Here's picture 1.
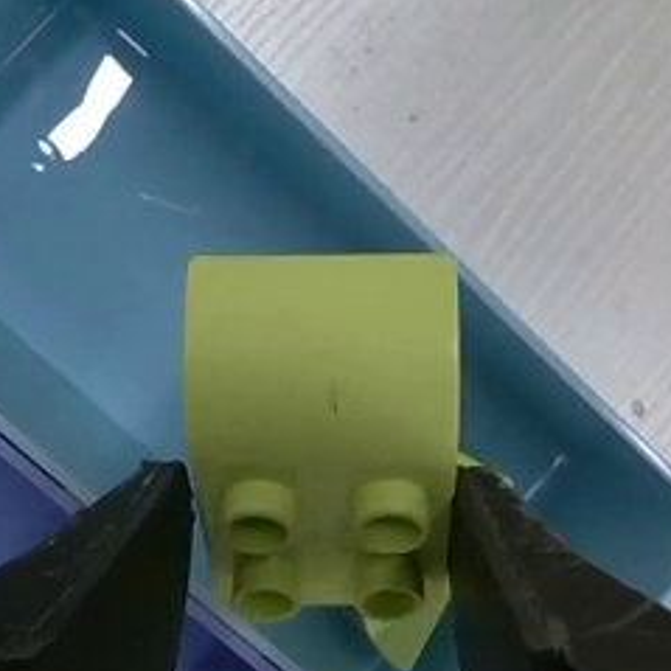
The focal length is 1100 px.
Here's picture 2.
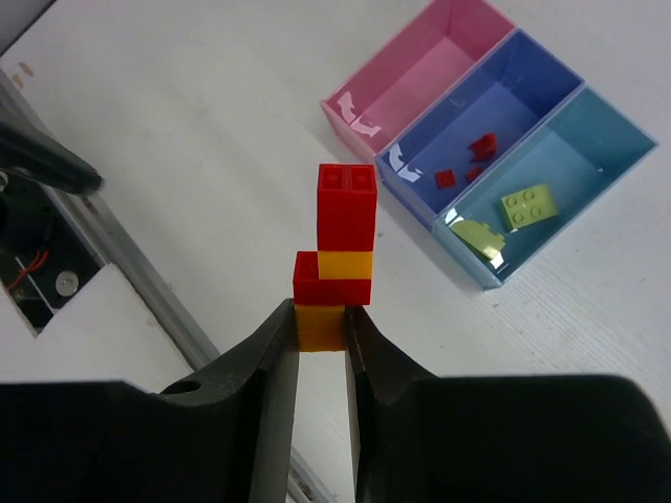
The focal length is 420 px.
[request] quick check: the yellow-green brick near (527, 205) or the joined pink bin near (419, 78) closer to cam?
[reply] the yellow-green brick
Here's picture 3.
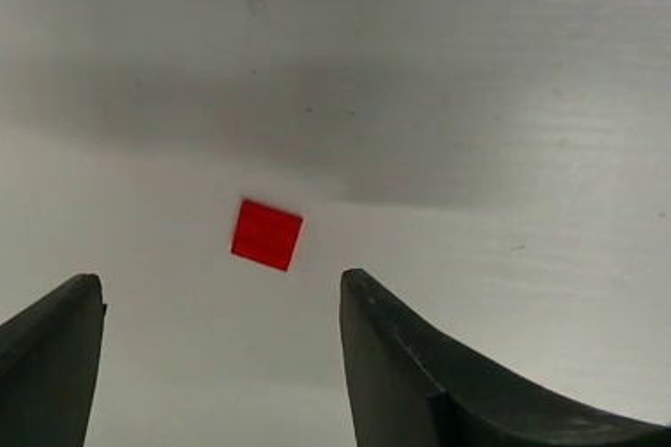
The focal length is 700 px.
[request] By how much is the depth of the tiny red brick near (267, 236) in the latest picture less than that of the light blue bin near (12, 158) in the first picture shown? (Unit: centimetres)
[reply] 6.1 centimeters
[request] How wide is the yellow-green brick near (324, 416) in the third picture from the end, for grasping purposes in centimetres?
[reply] about 3.1 centimeters
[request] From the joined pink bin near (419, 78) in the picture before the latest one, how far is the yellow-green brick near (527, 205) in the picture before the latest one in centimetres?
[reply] about 17.3 centimeters
